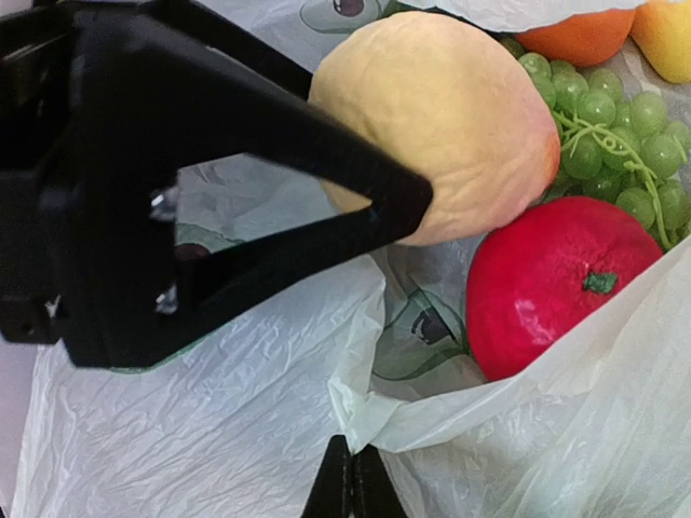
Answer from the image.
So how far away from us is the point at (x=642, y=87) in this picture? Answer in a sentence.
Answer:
The point at (x=642, y=87) lies at roughly 14.4 cm from the camera.
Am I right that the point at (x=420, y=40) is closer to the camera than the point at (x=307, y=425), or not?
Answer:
Yep.
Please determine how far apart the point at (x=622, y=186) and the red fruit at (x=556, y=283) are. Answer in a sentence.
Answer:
The red fruit at (x=556, y=283) lies at a distance from the point at (x=622, y=186) of about 7.8 cm.
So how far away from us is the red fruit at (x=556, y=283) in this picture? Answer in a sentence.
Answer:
The red fruit at (x=556, y=283) lies at roughly 9.1 cm from the camera.
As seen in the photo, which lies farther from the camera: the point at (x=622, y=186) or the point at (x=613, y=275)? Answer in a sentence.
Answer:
Comparing the point at (x=622, y=186) with the point at (x=613, y=275), the object at greater depth is the point at (x=622, y=186).
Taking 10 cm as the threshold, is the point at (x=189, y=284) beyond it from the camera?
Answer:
Nope.
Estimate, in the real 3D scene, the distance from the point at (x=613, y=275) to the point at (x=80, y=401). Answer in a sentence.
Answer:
A string stretched from the point at (x=613, y=275) to the point at (x=80, y=401) would measure 27.2 cm.
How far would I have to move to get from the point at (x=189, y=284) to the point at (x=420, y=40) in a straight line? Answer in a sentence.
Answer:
Measured point to point, the point at (x=189, y=284) and the point at (x=420, y=40) are 8.0 cm apart.
